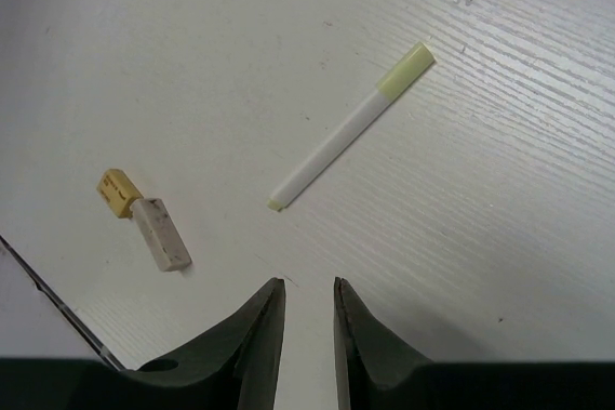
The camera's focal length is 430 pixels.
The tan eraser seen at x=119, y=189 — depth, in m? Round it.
0.31 metres.
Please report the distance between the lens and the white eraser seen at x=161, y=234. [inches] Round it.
Approximately 11 inches.
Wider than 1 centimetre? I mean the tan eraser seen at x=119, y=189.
Yep
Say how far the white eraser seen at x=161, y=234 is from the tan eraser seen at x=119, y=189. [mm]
Roughly 54 millimetres.
